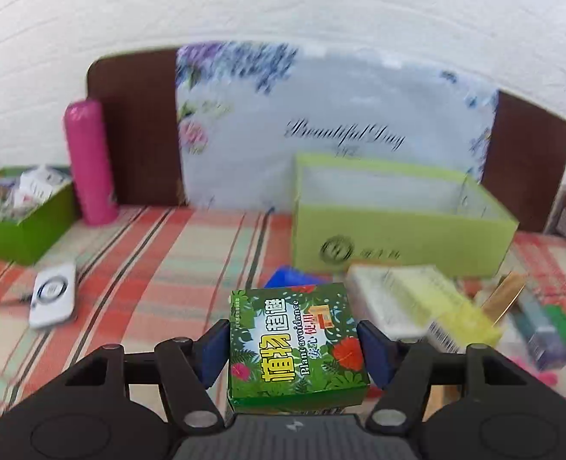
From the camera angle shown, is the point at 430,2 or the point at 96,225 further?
the point at 96,225

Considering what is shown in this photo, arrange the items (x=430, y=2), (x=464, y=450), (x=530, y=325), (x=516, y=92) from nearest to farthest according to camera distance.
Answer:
1. (x=464, y=450)
2. (x=530, y=325)
3. (x=430, y=2)
4. (x=516, y=92)

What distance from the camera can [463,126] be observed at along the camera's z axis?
41.9 centimetres

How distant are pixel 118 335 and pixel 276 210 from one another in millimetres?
310

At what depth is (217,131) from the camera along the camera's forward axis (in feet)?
1.445

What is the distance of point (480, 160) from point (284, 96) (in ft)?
1.079

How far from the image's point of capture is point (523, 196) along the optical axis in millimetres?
466

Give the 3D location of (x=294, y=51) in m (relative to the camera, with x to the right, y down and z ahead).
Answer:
(0.013, -0.243, 0.385)

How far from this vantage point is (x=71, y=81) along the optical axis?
1.360 ft

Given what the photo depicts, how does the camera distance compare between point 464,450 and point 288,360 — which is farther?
point 288,360

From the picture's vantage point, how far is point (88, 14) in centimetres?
35.8

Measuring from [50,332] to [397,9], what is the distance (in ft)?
1.958

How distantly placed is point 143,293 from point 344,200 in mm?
314

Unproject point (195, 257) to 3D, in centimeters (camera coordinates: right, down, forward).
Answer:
(-10.8, 3.3, 38.1)

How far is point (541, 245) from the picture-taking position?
440mm

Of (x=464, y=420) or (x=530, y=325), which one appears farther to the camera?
(x=530, y=325)

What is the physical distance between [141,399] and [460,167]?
0.523 metres

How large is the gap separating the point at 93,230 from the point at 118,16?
1.123 feet

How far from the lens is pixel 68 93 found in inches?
16.74

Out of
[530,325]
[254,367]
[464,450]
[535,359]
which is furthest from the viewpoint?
[530,325]

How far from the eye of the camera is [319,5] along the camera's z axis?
36.7 centimetres

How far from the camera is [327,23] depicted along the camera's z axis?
38.1 centimetres

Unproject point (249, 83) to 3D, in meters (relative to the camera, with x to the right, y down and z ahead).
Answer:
(-0.047, -0.201, 0.406)
